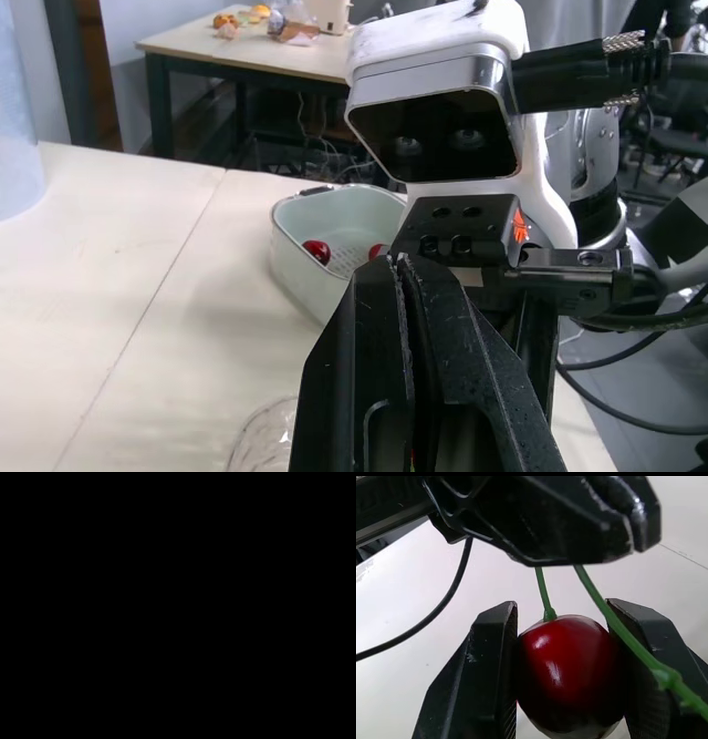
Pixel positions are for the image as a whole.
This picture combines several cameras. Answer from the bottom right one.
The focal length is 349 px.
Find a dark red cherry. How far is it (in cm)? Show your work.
Position in the image: (568, 676)
Endpoints: (516, 657), (620, 657)
Apparent size = 620 − 516 = 104 px
Real size ≈ 2.3 cm
Distance = focal length × real size ÷ apparent size = 349 × 2.3 ÷ 104 = 7.7 cm
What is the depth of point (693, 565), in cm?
32.5
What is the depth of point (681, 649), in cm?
6.7
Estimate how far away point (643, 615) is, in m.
0.080
